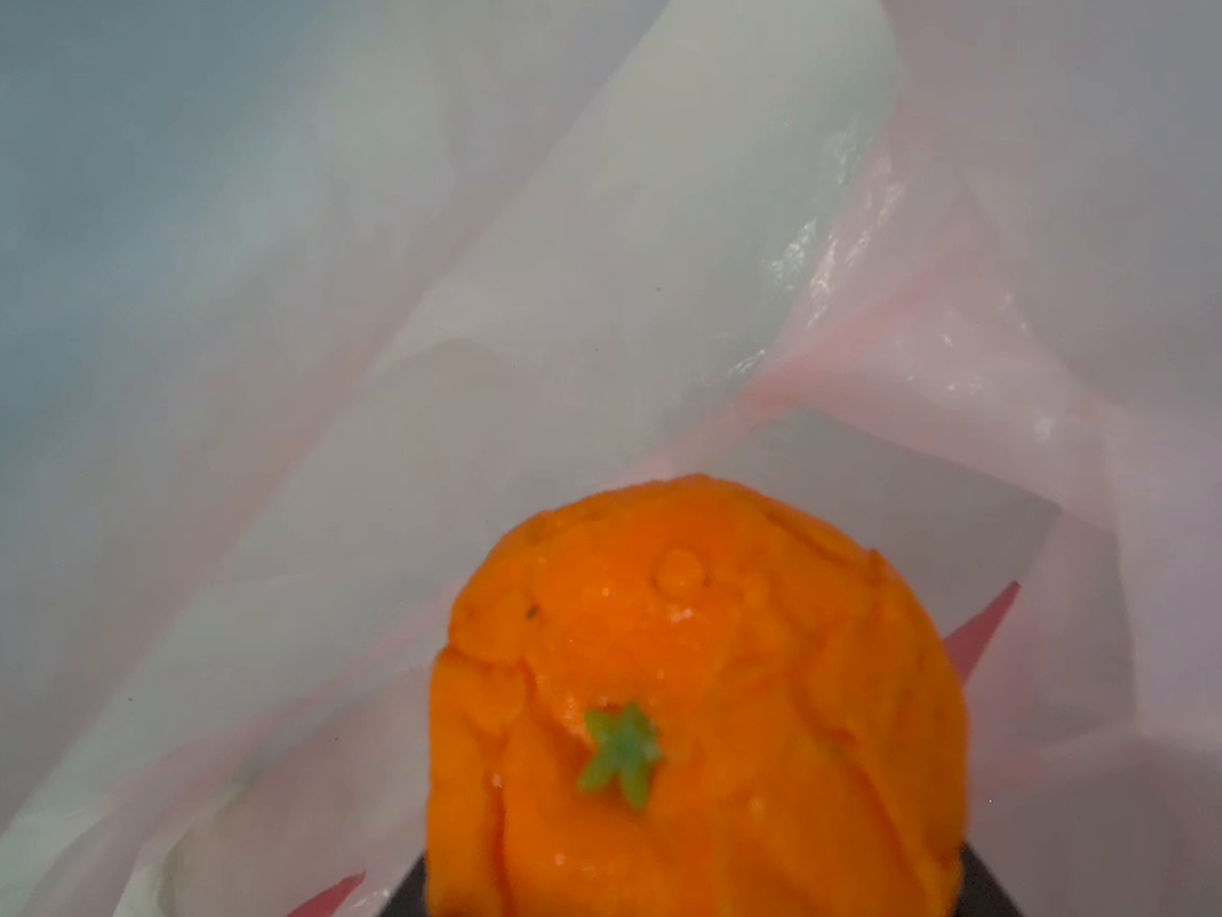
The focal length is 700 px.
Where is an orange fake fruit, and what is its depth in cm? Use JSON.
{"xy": [698, 811], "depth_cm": 6.5}
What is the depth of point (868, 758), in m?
0.068
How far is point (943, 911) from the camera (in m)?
0.066
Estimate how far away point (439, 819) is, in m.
0.069
